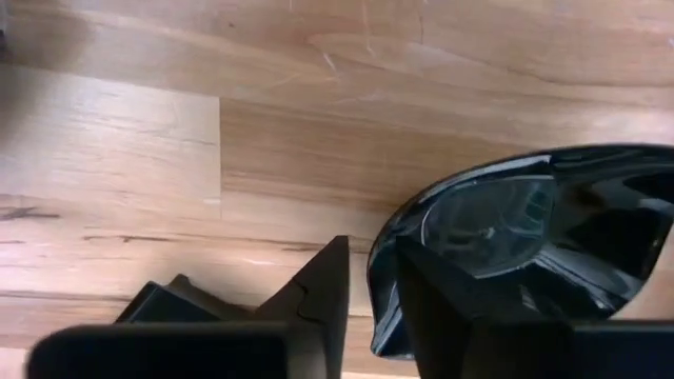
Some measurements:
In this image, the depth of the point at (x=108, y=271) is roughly 13 centimeters.
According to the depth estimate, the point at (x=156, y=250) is 13 centimeters from the camera.
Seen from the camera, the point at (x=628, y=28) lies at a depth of 9 centimeters.
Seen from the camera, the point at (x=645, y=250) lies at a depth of 11 centimeters.
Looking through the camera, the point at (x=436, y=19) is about 9 centimeters away.
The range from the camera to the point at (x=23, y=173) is 11 centimeters.
